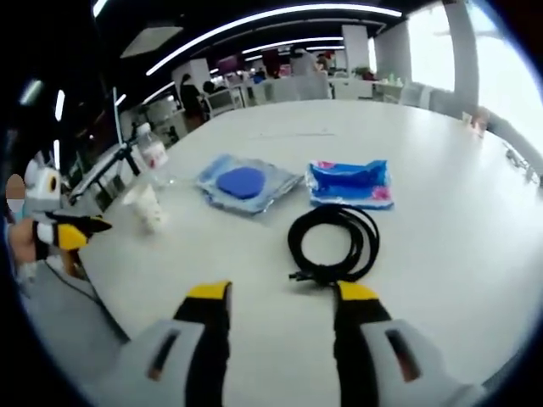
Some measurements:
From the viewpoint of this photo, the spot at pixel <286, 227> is 23.5cm away.
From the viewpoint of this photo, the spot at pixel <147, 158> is 33.8cm away.
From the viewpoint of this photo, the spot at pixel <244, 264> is 20.2cm away.
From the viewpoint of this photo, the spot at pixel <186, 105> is 264.3cm away.
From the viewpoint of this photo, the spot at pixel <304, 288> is 16.8cm away.
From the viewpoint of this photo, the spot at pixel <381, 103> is 75.5cm away.
